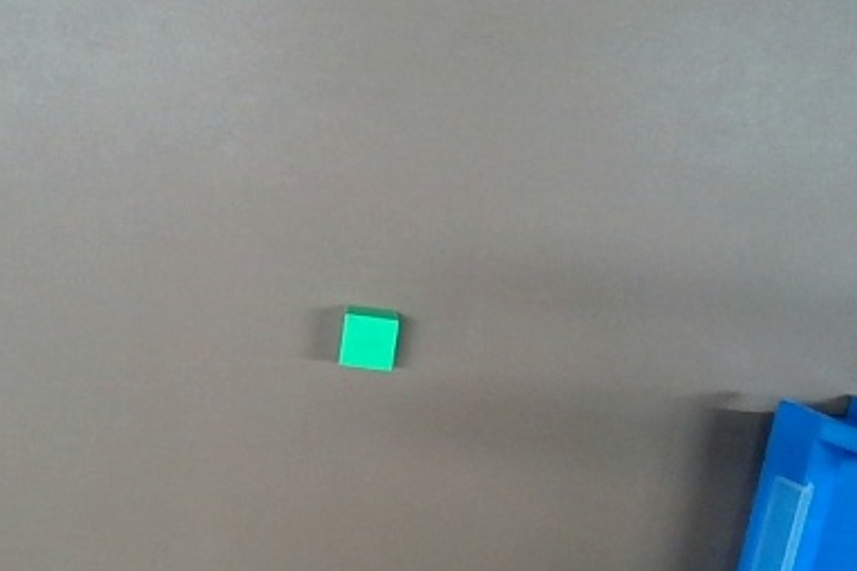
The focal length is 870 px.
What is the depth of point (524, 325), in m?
0.58
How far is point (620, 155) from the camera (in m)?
0.56
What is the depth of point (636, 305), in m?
0.58
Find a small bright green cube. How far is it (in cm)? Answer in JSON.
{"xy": [372, 330], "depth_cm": 57.0}
